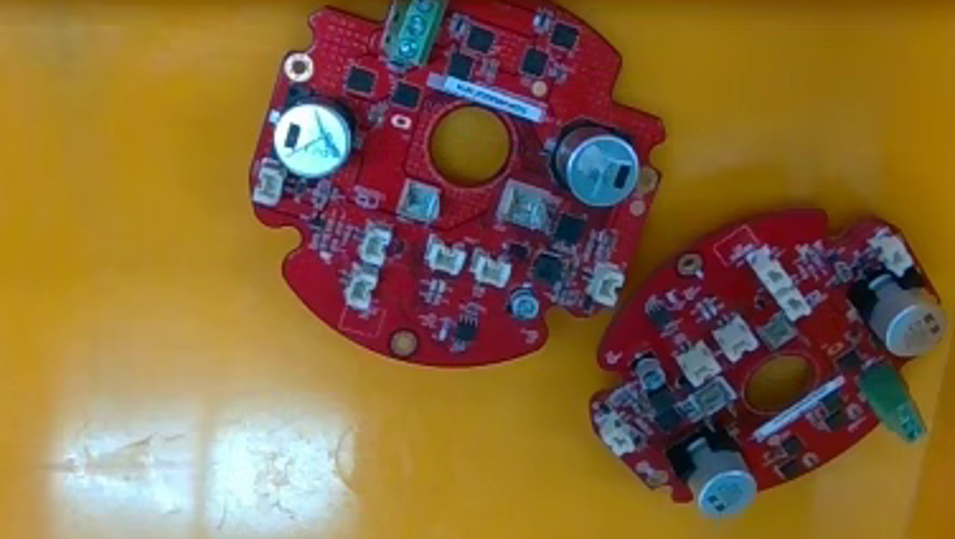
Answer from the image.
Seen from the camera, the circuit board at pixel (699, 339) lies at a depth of 25 cm.
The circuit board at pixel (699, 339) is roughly 9 cm across.
